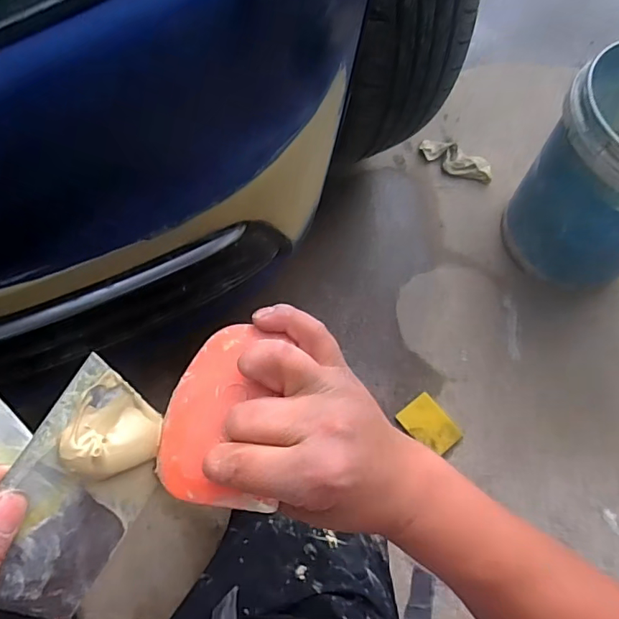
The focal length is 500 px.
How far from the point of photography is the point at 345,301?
958 mm

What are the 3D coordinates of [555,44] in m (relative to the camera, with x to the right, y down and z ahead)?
(0.641, -0.690, 1.292)

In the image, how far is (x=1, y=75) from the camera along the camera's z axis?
1.028ft

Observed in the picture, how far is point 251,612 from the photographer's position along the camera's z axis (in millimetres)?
499

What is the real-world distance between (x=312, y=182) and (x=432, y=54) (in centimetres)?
33.0

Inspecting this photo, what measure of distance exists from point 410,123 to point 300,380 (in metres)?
0.677

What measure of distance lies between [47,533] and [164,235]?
0.236 m

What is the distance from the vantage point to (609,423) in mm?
873

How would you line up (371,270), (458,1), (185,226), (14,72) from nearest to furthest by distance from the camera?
(14,72)
(185,226)
(458,1)
(371,270)

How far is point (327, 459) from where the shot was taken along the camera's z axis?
256mm

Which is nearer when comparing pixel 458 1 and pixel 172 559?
pixel 458 1

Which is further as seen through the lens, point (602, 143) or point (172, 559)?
point (172, 559)

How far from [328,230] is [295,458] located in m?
0.800

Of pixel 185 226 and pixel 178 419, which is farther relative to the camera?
pixel 185 226

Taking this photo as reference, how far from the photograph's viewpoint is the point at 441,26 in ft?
2.253

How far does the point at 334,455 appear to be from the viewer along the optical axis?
257 mm

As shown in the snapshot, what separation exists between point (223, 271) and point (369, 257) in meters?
0.527

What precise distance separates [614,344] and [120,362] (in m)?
0.884

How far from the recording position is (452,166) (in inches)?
43.36

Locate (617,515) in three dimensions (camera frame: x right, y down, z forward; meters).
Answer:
(0.516, 0.345, 0.831)

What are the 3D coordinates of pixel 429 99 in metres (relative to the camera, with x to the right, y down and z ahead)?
(0.191, -0.335, 0.791)

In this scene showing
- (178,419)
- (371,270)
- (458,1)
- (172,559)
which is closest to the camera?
(178,419)

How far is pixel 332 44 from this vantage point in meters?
0.407
